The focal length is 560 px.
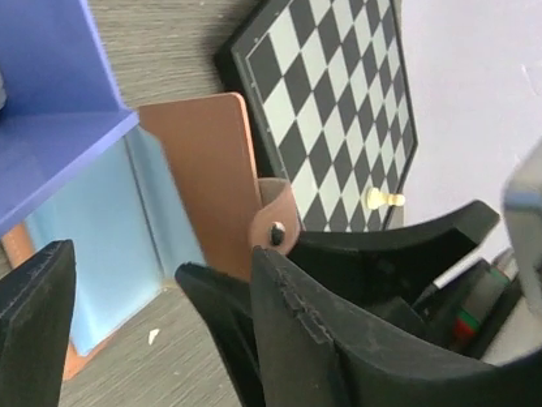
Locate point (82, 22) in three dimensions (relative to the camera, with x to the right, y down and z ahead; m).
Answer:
(-0.059, -0.057, 0.168)

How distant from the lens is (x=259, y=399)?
0.242m

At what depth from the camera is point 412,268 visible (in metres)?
0.221

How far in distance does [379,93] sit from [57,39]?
0.451 meters

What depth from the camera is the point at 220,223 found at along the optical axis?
0.239 meters

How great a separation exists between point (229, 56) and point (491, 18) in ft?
1.524

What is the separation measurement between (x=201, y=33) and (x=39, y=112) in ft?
0.547

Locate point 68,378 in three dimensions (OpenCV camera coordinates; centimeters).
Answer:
(-9.8, 8.5, 26.2)

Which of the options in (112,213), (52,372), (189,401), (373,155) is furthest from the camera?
(373,155)

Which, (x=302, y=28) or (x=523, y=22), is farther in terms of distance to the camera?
(x=523, y=22)

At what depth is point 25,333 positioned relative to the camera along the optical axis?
3.55 inches

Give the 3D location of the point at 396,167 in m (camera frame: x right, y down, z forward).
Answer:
(0.135, -0.040, 0.654)

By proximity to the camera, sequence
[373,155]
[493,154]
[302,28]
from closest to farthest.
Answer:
[302,28], [373,155], [493,154]

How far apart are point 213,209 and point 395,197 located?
36.8cm

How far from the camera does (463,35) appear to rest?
0.711 metres

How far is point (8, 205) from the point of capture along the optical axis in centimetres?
14.3

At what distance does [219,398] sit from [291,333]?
31.3 centimetres

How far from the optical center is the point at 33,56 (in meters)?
0.184

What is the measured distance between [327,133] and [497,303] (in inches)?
11.55

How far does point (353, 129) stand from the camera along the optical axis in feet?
1.733

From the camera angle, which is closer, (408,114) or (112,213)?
(112,213)

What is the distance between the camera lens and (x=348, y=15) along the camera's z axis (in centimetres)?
49.8

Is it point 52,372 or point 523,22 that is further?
point 523,22
